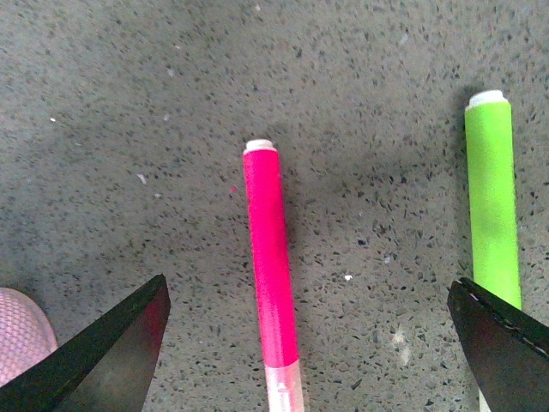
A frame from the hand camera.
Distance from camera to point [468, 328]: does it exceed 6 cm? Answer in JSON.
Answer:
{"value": true}
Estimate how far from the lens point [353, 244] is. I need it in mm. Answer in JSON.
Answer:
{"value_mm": 147}
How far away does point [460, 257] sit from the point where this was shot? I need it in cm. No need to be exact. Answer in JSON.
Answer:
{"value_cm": 14}
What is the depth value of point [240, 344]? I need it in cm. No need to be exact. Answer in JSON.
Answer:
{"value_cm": 16}
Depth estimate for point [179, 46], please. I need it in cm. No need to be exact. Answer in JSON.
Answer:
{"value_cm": 17}
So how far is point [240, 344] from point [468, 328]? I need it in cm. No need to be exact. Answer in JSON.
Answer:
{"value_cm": 10}
